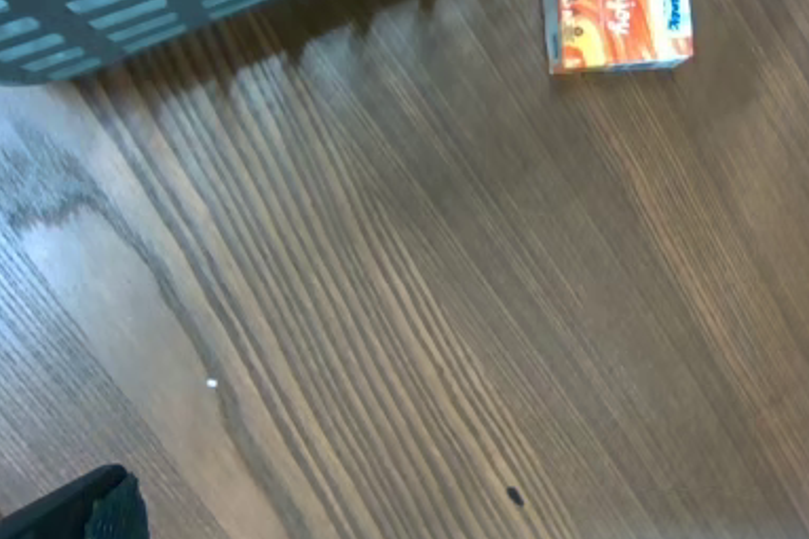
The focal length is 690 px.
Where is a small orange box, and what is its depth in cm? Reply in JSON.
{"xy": [615, 3], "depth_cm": 34.5}
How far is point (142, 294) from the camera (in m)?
0.33
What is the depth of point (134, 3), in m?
0.23
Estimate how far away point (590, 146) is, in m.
0.37
